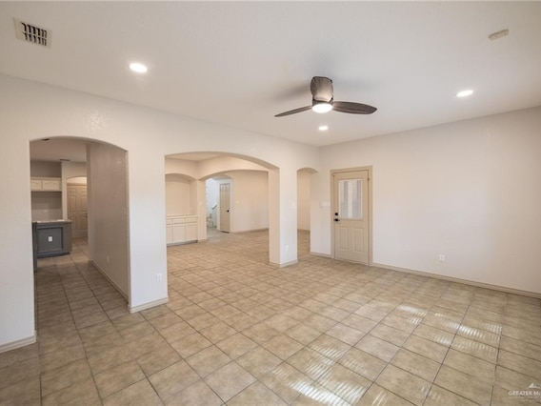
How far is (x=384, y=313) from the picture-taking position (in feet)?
11.3

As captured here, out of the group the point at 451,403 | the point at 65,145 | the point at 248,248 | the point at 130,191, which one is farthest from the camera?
the point at 248,248

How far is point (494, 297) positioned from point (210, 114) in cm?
528

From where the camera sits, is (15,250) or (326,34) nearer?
(326,34)

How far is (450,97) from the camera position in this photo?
11.3 feet

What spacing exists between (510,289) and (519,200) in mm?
1438

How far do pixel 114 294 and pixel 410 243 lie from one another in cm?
563

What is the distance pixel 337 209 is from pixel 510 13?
184 inches

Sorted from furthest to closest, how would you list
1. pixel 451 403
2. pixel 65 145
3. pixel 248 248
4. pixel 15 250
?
pixel 248 248
pixel 65 145
pixel 15 250
pixel 451 403

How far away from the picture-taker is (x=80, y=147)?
592 cm

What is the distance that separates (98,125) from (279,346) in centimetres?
341

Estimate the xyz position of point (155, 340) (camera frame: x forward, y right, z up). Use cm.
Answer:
(267, -129, -153)

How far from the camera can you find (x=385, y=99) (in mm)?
3447

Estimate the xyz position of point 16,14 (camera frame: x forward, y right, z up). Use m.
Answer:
(1.68, -1.84, 1.36)

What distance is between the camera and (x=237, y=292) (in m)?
4.08

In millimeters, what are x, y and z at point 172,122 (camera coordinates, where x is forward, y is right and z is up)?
(3731, -1524, 1244)

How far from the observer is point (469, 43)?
2225 millimetres

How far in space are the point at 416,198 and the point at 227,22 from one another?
4.80m

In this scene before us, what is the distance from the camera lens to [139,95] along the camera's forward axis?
121 inches

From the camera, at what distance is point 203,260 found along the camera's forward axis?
6.16 metres

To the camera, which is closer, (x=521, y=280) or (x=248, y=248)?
(x=521, y=280)

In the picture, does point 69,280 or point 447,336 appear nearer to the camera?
point 447,336

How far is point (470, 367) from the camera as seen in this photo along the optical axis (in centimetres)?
238
